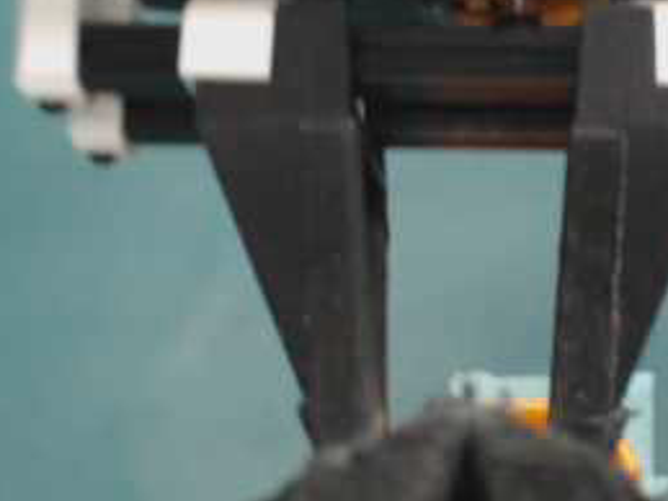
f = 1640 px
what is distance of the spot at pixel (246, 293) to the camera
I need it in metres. 0.557 metres
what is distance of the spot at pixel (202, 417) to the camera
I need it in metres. 0.509 metres
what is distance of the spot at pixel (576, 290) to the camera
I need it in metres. 0.211 metres
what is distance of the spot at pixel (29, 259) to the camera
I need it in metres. 0.589 metres
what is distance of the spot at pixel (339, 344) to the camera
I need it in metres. 0.210 metres
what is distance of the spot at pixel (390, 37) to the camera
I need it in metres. 0.233 metres
